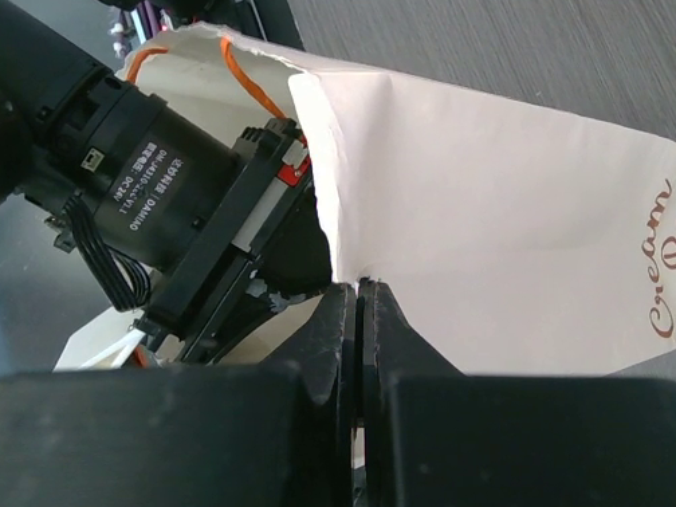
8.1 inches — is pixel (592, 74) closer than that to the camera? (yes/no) no
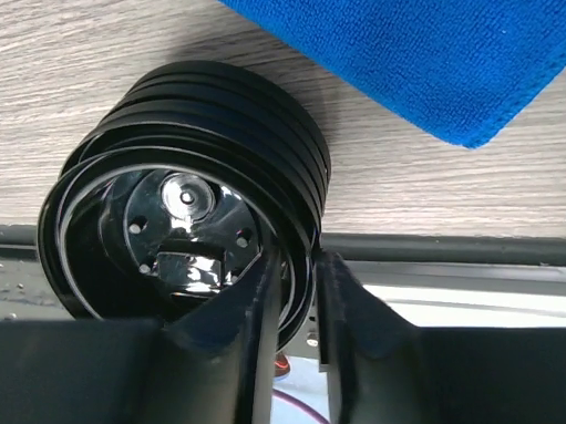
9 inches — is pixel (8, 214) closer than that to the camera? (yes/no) no
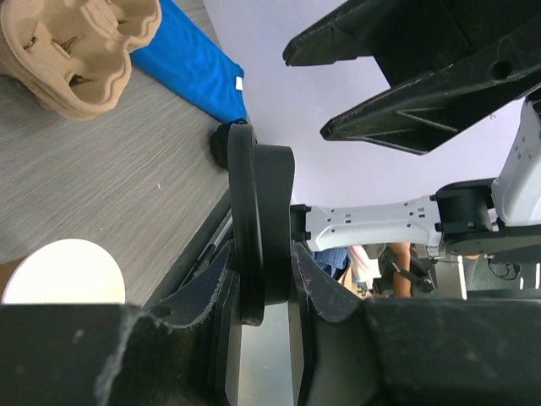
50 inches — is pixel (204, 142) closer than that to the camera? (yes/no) yes
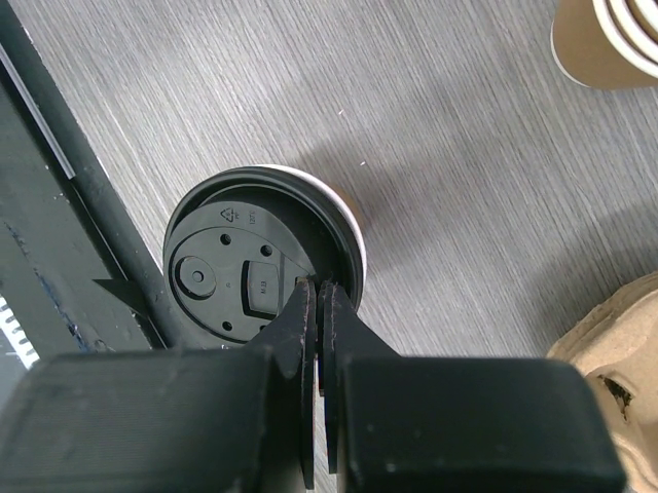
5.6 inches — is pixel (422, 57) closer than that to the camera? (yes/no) no
